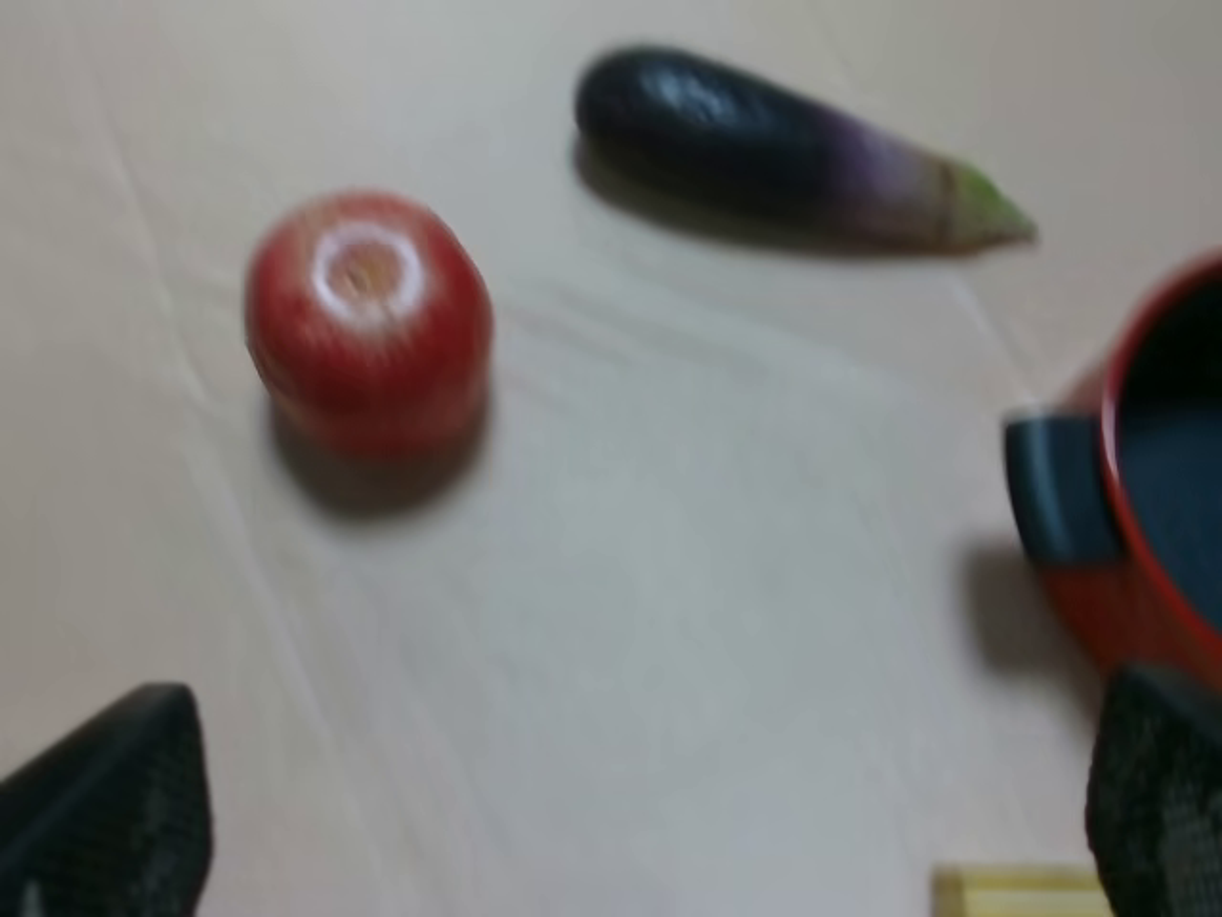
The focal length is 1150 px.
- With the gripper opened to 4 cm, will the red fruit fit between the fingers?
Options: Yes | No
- No
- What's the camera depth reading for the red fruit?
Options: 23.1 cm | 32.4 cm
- 32.4 cm
